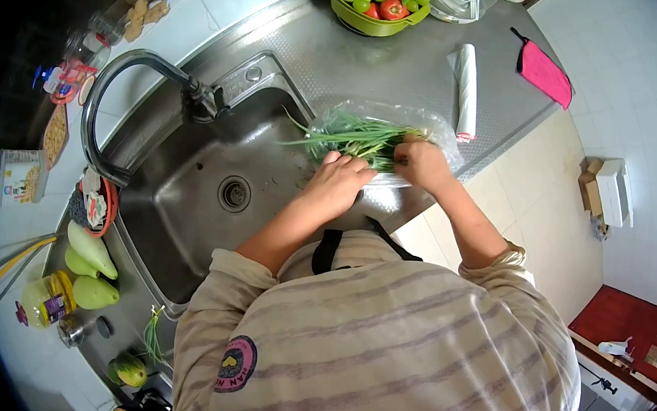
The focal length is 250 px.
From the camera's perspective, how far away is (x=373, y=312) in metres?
0.208

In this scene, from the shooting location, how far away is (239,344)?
0.651 feet

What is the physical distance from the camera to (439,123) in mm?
385

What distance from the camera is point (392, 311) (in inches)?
8.10

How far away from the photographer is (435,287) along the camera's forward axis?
0.217 metres

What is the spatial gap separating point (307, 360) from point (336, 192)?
0.233 meters

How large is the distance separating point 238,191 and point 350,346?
0.679m

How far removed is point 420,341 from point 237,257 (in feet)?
0.763

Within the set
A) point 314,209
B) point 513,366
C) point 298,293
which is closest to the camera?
point 513,366

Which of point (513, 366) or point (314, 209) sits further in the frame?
point (314, 209)

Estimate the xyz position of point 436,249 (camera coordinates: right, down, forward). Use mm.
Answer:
(520, 212, 1106)

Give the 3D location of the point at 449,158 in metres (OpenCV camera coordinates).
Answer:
(0.230, -0.091, 0.428)

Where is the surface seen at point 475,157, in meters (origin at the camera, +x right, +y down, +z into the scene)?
(0.344, -0.116, 0.502)

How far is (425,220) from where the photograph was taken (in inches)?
51.49

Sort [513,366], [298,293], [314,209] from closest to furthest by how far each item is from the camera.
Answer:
[513,366], [298,293], [314,209]

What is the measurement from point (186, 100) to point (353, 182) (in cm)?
38.2

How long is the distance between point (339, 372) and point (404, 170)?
34.9 cm

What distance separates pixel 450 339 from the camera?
0.170 metres

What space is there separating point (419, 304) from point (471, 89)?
0.505 m

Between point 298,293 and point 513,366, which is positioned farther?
point 298,293

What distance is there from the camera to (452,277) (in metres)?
0.230

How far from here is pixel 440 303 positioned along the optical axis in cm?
20.3
